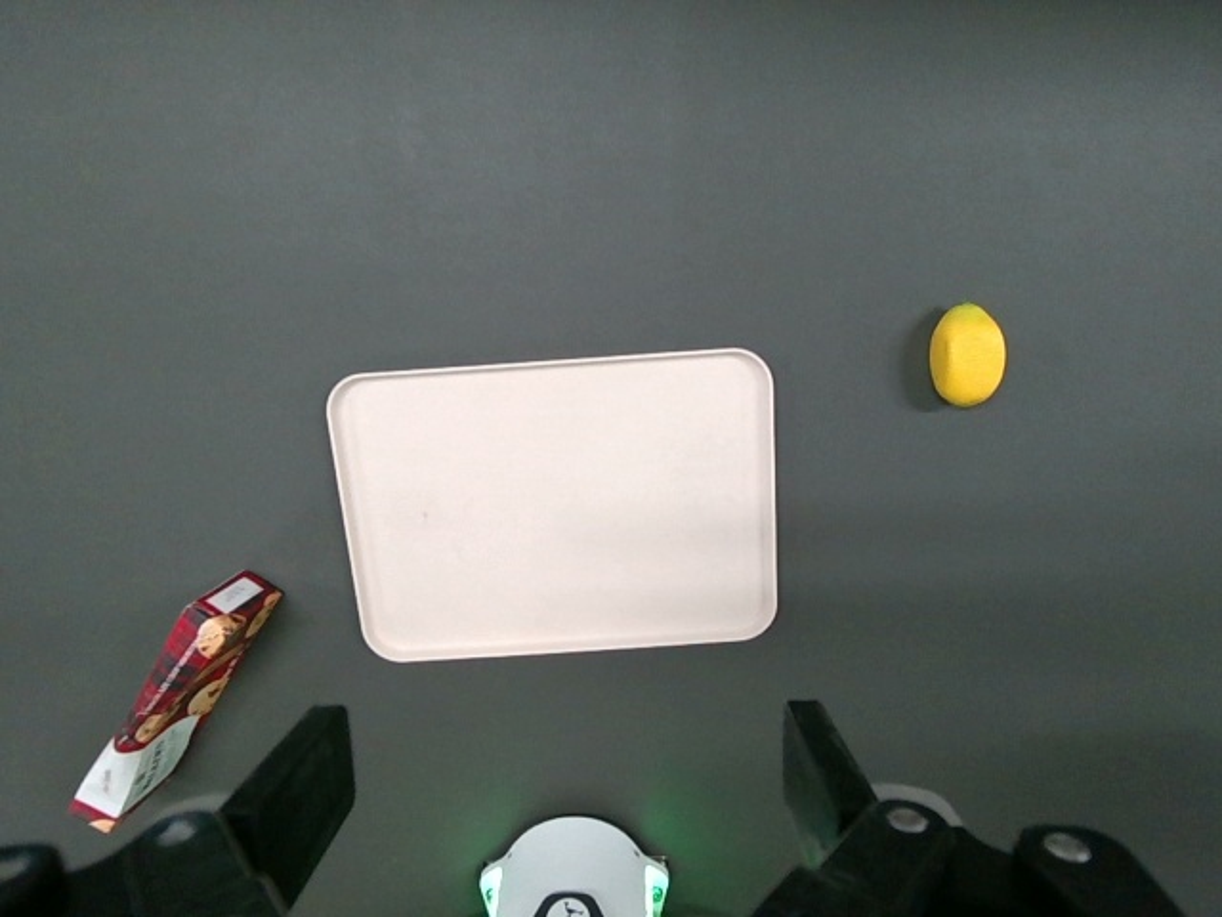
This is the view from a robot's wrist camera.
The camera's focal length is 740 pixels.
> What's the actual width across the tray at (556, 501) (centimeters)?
I'd say 26.1 centimeters.
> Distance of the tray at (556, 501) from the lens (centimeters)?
Roughly 64.1 centimeters from the viewpoint.
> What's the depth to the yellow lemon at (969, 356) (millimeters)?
Roughly 576 millimeters from the viewpoint.
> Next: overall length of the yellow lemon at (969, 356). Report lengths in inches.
About 3.3 inches.
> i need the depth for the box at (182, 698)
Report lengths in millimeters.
Somewhere near 607 millimeters.
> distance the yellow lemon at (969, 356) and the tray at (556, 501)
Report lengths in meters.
My estimate is 0.353 meters.
